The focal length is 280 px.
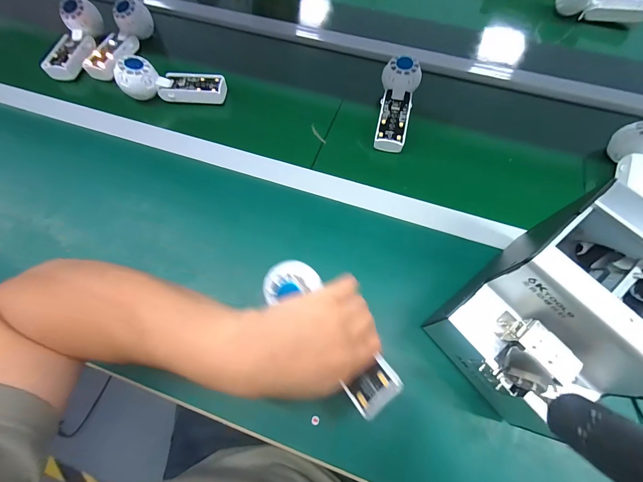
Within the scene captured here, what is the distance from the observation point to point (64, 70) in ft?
1.72

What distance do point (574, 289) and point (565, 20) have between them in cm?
72.0

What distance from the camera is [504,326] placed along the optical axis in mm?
260

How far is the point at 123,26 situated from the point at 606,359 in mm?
859

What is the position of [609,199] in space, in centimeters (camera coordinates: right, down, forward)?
(23.6, -3.4, 23.1)

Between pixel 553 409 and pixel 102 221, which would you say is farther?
pixel 102 221

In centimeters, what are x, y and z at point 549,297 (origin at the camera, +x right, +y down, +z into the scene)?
(18.0, 4.4, 22.3)

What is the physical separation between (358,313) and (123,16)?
69.5cm

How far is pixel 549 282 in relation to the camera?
0.21 meters

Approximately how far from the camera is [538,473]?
27.7cm

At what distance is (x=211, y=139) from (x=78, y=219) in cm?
25.5

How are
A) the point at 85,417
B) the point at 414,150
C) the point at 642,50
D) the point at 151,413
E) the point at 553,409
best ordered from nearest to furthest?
the point at 553,409, the point at 414,150, the point at 642,50, the point at 85,417, the point at 151,413

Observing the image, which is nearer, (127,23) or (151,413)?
(127,23)

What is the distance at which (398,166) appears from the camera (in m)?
0.44

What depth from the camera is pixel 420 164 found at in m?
0.43

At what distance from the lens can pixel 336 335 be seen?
0.755 ft

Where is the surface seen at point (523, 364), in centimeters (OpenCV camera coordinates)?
(16.7, 10.2, 23.4)

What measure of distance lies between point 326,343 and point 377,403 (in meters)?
0.09

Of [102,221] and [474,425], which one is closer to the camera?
[474,425]

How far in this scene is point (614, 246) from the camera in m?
0.24

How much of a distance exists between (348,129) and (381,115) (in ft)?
0.19

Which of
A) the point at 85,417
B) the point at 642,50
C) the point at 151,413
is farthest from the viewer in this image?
the point at 151,413

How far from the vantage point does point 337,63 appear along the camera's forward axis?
1.988 feet
